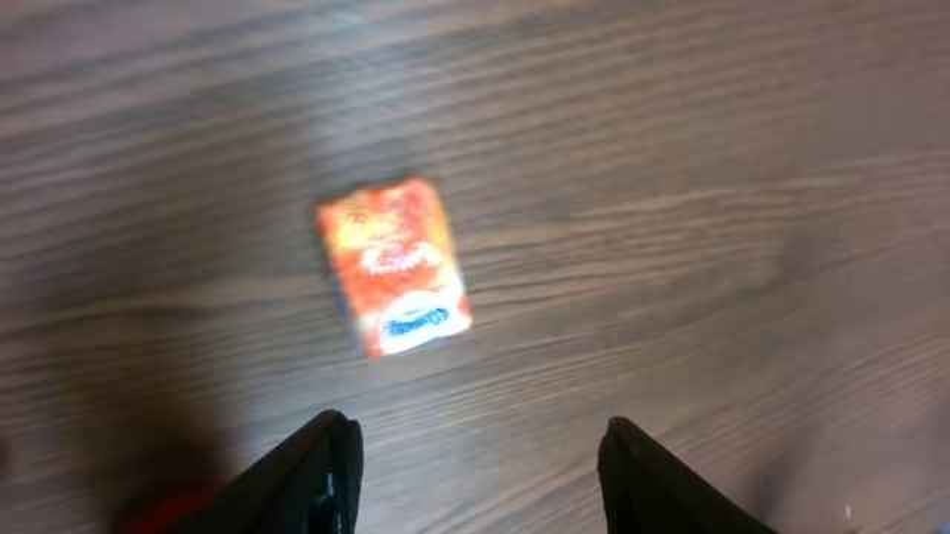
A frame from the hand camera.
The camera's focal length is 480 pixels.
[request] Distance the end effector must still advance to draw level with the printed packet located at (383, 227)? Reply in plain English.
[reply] 11.9 cm more.
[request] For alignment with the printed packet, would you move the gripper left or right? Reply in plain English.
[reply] Hmm, left.
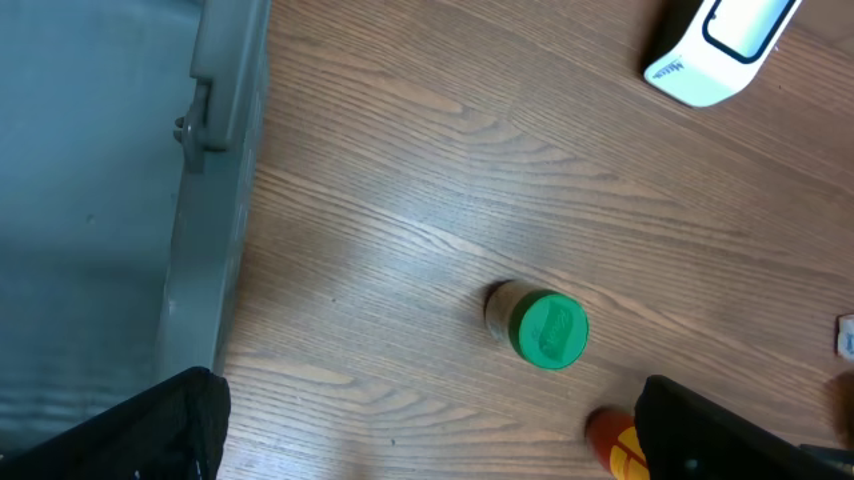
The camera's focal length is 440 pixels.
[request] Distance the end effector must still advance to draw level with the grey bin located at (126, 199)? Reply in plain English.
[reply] 26.7 cm more.
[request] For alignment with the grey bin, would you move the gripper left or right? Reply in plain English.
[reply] Hmm, left.
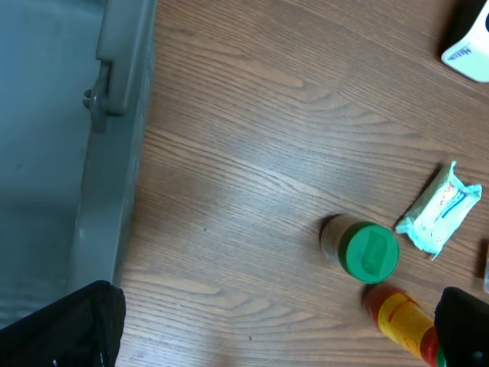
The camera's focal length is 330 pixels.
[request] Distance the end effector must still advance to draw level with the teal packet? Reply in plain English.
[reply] 30.7 cm more.
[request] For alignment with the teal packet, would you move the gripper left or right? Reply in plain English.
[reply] Hmm, right.
